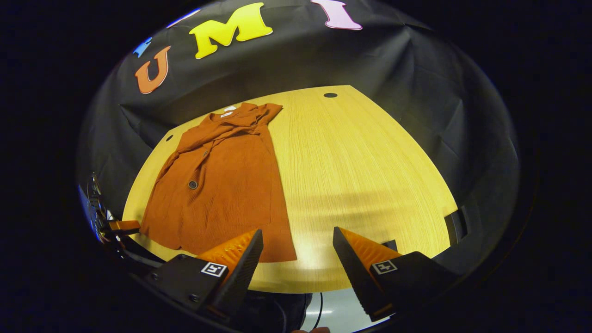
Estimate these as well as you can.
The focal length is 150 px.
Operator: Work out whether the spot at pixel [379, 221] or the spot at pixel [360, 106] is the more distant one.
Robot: The spot at pixel [360, 106]
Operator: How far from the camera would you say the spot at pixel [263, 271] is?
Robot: 165 mm
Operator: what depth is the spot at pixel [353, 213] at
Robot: 208 mm
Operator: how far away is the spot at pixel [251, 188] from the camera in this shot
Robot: 271 mm
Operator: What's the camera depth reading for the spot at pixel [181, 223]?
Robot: 219 mm
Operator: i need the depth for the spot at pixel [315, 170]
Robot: 280 mm
